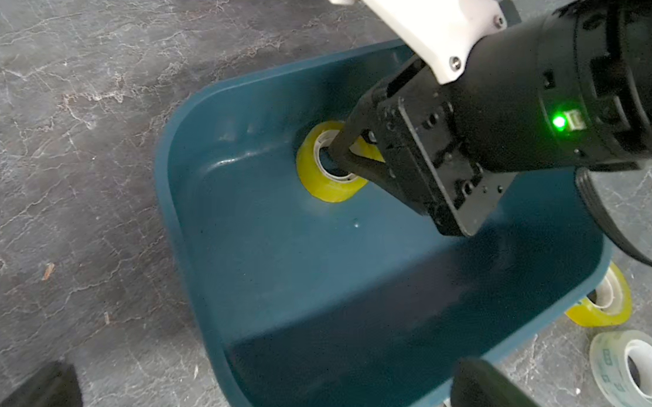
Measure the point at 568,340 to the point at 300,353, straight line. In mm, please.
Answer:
195 mm
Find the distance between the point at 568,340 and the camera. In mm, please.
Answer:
310 mm
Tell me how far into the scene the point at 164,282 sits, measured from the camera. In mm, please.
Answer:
214 mm
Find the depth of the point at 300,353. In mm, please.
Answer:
228 mm
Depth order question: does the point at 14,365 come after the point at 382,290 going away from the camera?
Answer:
no
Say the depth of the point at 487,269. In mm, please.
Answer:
297 mm
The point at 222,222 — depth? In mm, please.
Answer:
233 mm
